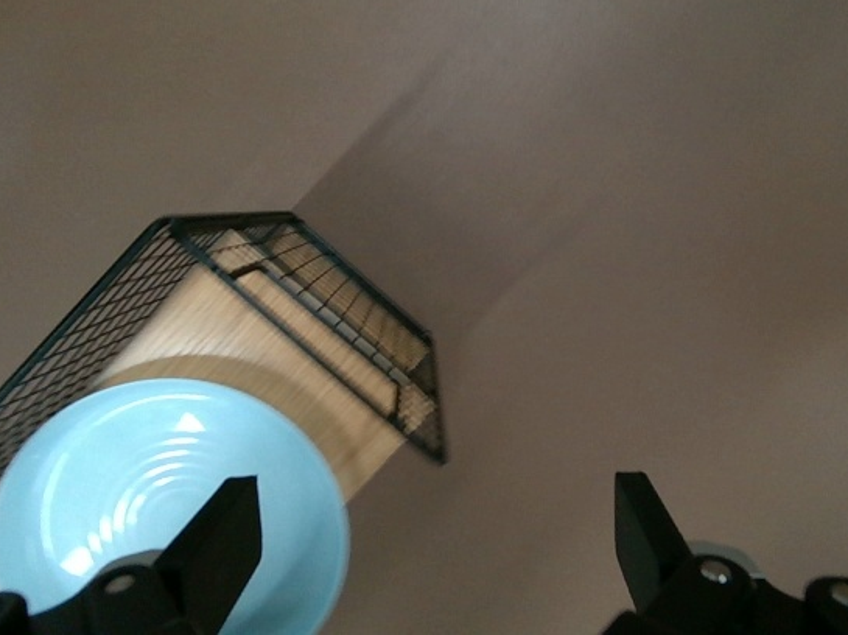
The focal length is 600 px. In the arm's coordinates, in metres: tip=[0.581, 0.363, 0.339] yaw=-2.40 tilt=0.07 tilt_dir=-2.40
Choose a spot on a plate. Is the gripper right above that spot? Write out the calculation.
Plate: at (101, 487)
Going straight down, the gripper lands at: (433, 288)
Offset right in the picture ≈ -0.181 m
Offset up in the picture ≈ -0.077 m
Picture right, in the arm's axes = (cos(yaw), sin(yaw)) = (cos(-2.40), sin(-2.40)) = (-0.737, -0.675)
Picture up, in the arm's axes = (-sin(yaw), cos(yaw)) = (0.675, -0.737)
Move = offset right × picture right + offset up × picture up = -0.181 × (-0.737, -0.675) + (-0.077) × (0.675, -0.737) = (0.081, 0.179) m
Goal = tip + move = (0.581, 0.363) + (0.081, 0.179) = (0.662, 0.542) m
Distance to move = √(0.081² + 0.179²) = 0.196 m
Lined up (within 0.02 m)? 0.196 ≥ 0.02, so no
